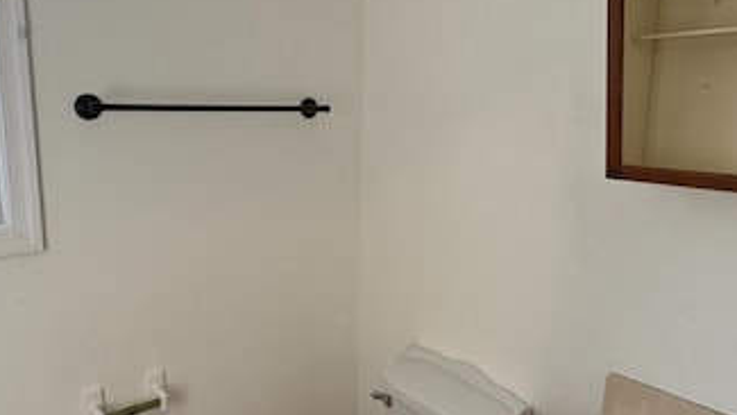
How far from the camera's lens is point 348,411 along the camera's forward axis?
195cm

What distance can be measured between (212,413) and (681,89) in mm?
1429

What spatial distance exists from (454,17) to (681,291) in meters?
0.83

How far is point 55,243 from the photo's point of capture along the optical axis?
133cm

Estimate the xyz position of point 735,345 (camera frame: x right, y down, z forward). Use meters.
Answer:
(0.66, 0.25, 1.05)

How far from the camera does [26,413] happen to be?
134 centimetres

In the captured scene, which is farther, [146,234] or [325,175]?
[325,175]

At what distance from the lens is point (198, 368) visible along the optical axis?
62.6 inches

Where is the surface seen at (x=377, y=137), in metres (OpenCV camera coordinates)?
(0.02, -0.22, 1.76)

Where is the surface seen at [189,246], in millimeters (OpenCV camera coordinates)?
(-488, 104, 1527)

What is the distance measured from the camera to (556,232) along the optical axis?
4.25 feet

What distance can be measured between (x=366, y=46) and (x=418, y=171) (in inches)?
17.3

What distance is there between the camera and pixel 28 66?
4.06 ft

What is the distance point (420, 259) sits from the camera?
166 cm

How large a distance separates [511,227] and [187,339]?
917 mm

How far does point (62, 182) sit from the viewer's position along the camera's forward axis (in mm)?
1317

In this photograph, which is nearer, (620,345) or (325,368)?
(620,345)

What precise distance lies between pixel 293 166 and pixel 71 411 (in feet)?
2.84

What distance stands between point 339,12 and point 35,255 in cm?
106

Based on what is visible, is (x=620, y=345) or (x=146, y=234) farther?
(x=146, y=234)

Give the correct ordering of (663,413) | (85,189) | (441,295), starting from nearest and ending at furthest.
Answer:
1. (663,413)
2. (85,189)
3. (441,295)

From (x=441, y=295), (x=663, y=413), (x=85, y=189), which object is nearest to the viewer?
(x=663, y=413)

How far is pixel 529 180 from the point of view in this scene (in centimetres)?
133
